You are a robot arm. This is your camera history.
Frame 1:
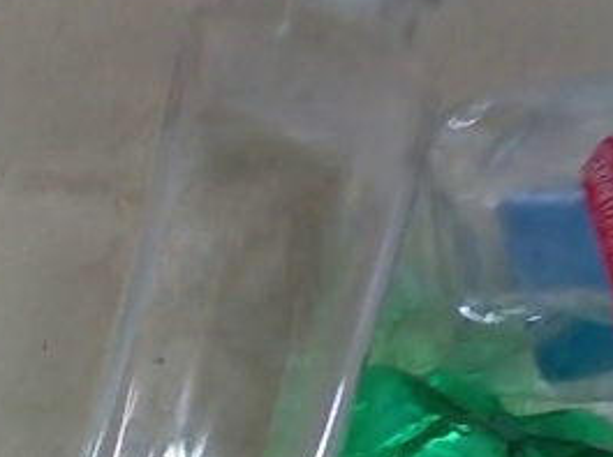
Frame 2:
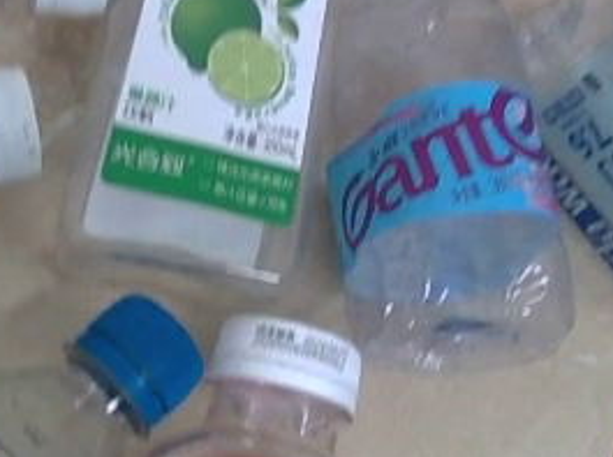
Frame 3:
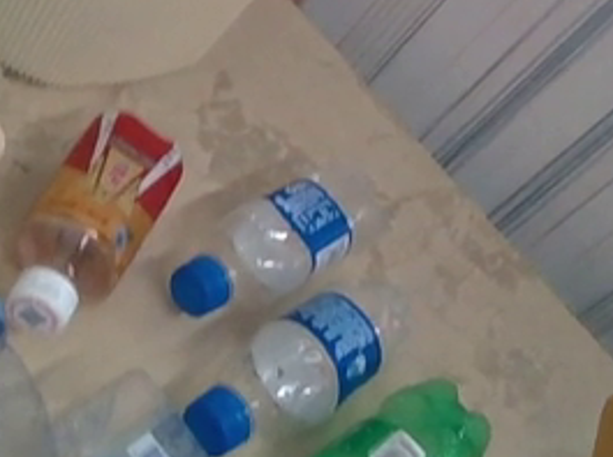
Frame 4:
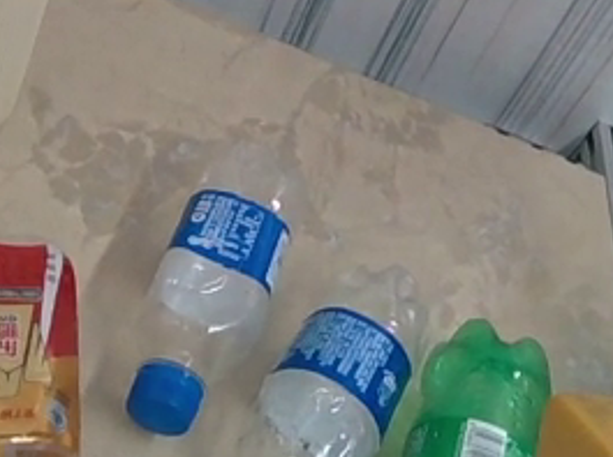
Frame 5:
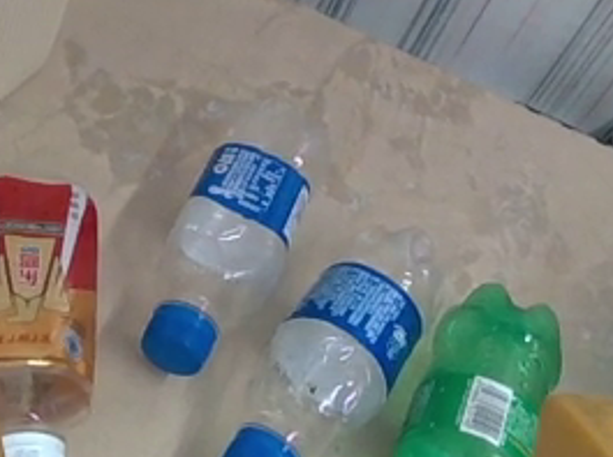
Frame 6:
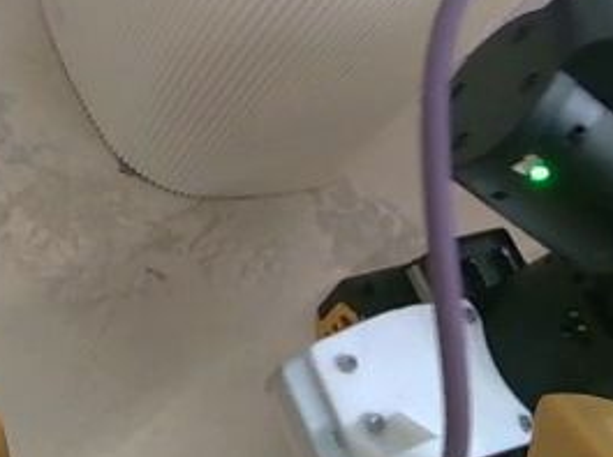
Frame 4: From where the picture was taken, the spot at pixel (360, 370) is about 405 mm away.
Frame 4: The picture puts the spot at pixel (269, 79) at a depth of 620 mm.
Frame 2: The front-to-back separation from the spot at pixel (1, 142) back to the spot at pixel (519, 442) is 67 mm.
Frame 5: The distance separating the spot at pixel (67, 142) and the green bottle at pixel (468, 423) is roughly 254 mm.
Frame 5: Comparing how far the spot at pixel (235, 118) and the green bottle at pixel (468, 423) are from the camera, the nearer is the green bottle at pixel (468, 423).
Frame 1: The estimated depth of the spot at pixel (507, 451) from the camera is 160 mm.
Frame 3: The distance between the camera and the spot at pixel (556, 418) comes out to 659 mm.
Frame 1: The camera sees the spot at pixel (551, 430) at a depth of 166 mm.
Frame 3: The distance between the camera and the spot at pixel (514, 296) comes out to 721 mm.
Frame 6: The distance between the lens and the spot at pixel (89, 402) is 409 mm.
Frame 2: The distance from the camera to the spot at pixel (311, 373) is 235 mm.
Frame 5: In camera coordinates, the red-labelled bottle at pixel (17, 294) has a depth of 351 mm.
